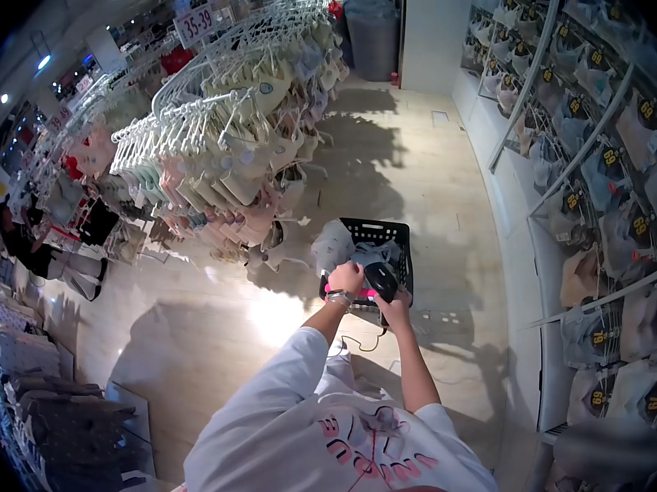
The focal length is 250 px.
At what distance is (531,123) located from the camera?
1.042 meters

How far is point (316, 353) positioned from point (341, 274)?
27.6 cm

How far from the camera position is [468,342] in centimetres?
127.6

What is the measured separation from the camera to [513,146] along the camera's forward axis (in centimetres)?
133.8

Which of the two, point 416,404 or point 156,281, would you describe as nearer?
point 416,404

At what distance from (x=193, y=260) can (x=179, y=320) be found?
0.464m

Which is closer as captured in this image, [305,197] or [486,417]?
[486,417]

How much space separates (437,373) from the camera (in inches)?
51.84

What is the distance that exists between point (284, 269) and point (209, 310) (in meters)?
0.613

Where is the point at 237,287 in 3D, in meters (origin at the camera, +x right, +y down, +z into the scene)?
(-0.618, 0.279, 1.616)

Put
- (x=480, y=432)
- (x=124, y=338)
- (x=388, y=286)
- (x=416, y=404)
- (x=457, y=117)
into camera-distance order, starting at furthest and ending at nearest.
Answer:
(x=457, y=117) → (x=124, y=338) → (x=480, y=432) → (x=388, y=286) → (x=416, y=404)

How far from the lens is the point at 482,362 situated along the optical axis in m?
1.225

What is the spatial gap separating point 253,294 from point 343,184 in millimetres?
1023

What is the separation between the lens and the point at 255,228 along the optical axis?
3.219ft

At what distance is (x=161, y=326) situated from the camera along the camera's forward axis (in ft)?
5.096

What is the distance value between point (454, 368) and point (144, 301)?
7.594 feet

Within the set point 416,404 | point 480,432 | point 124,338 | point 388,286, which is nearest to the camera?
point 416,404

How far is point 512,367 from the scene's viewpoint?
1108mm

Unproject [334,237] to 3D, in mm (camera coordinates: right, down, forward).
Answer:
(26, -38, 1140)

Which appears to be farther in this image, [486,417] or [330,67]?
[330,67]

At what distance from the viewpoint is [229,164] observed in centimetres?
64.4

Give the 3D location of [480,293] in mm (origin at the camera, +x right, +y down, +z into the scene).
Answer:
(967, 299, 1382)

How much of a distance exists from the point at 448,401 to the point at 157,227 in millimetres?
2607
